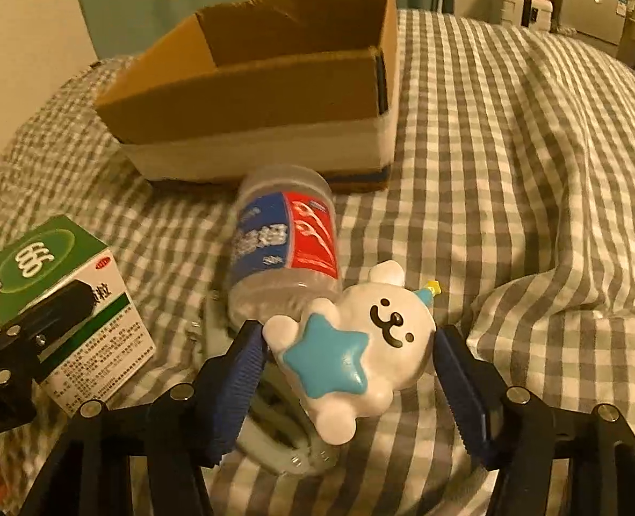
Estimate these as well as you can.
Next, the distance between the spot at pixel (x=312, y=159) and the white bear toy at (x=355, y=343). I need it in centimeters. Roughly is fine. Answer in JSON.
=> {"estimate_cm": 14}
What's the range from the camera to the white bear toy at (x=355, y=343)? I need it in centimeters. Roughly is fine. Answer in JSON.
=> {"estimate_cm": 10}
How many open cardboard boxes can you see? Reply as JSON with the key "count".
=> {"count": 1}
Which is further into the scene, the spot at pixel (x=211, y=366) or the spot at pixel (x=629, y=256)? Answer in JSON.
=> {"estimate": "spot at pixel (x=629, y=256)"}
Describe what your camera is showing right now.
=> Black gripper jaws are on either side of a white toy bear with a blue star, above a checkered cloth holding a clear plastic container, a green and white box and an open cardboard box.
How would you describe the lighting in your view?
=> Dim and warm, indoors
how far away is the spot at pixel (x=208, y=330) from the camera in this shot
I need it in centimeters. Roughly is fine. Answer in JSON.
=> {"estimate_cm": 18}
